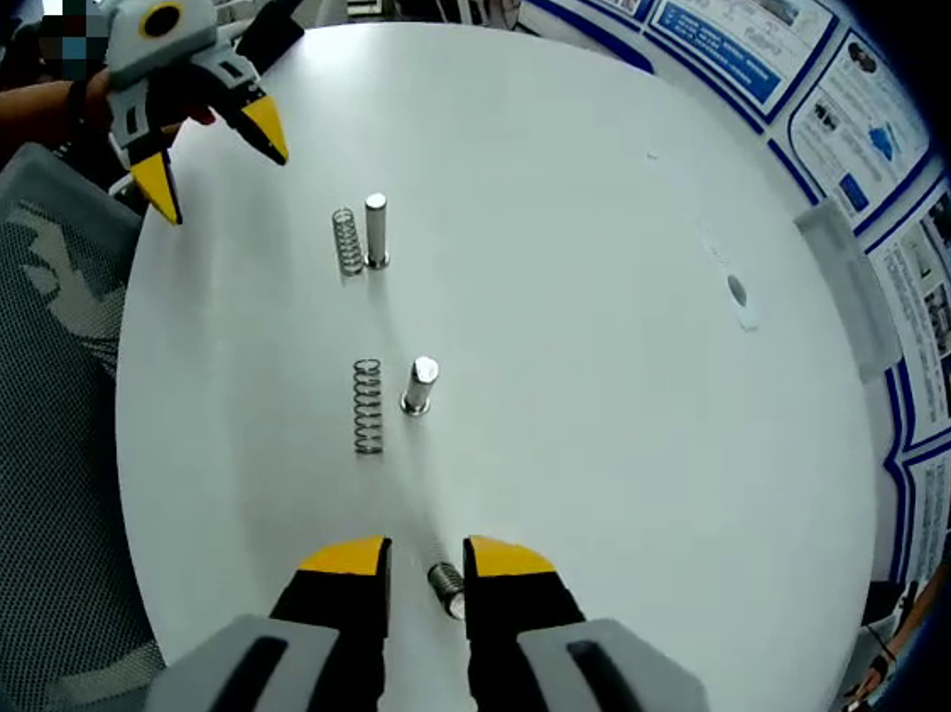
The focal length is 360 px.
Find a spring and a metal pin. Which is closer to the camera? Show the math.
Spring: at (367, 368), depth ~ 20.7 cm
Metal pin: at (375, 203), depth ~ 17.8 cm
Depths: 17.8 < 20.7
Answer: metal pin
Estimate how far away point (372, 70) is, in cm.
34.0
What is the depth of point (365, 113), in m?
0.30
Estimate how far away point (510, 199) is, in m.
0.27
